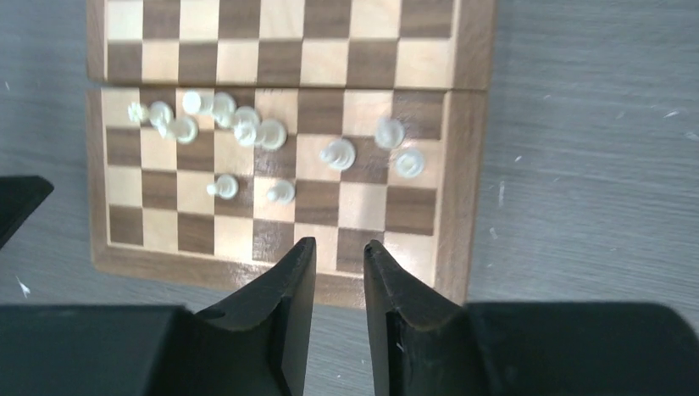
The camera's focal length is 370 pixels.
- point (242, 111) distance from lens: 24 centimeters.
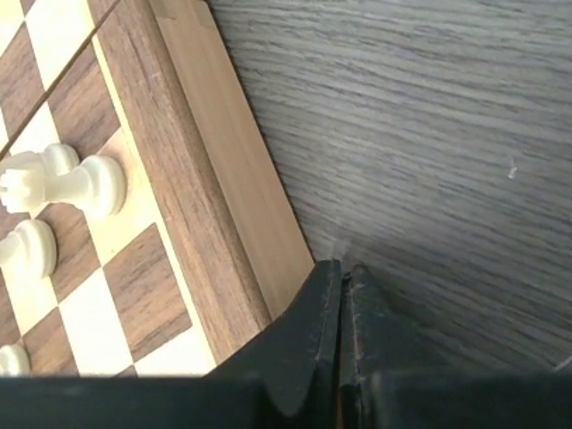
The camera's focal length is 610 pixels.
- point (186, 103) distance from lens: 16 centimeters.
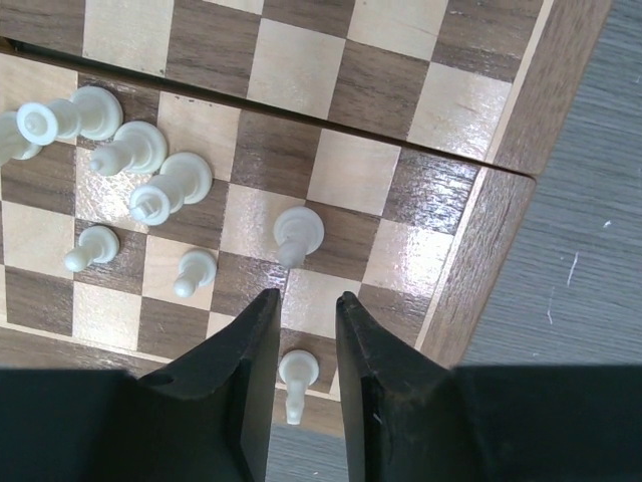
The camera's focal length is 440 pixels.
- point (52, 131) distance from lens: 13 centimeters.
